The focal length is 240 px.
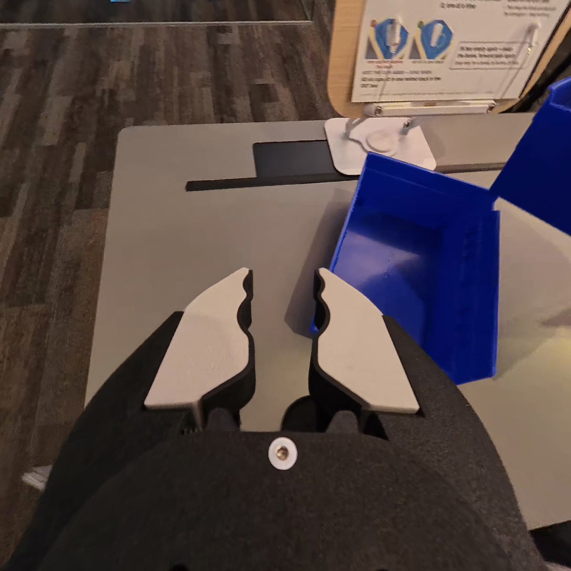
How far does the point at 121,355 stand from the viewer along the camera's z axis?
1.123 ft

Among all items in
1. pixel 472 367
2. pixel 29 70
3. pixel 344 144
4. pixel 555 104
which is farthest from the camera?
pixel 29 70

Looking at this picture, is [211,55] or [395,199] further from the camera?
[211,55]

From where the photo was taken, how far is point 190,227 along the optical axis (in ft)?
1.40

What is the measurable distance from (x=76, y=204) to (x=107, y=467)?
1.68 m

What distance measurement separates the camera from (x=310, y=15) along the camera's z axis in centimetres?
209.1

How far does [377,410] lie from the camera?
0.204ft

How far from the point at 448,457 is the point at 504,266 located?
1.773ft

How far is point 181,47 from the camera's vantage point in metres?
1.83

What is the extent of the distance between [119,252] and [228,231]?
18.1cm

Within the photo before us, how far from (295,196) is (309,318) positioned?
0.798ft

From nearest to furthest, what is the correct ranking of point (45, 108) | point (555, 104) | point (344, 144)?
point (555, 104) < point (344, 144) < point (45, 108)

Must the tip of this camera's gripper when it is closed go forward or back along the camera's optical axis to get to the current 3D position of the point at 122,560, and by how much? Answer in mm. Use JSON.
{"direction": "back", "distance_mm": 108}

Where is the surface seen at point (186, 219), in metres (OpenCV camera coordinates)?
(-0.178, -0.119, 0.432)

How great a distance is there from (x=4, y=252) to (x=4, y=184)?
1.440 feet

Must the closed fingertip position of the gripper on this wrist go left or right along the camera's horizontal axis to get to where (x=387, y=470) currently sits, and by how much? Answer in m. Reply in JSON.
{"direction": "right", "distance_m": 0.021}

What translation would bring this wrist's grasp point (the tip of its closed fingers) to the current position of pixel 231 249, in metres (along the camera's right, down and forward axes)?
(-0.094, -0.054, 0.272)

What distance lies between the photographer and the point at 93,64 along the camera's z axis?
5.580 ft

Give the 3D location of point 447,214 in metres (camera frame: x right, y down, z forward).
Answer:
(0.287, -0.125, 0.425)

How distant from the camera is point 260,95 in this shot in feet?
5.48

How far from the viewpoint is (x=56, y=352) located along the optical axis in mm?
995

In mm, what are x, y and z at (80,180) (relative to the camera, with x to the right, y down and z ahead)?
(-1133, -579, 1322)

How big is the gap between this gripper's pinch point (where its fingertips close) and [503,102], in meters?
0.53

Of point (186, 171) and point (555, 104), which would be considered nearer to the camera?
point (555, 104)

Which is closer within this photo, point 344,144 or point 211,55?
point 344,144

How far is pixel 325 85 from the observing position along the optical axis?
5.764 ft

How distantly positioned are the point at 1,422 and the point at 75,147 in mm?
1431
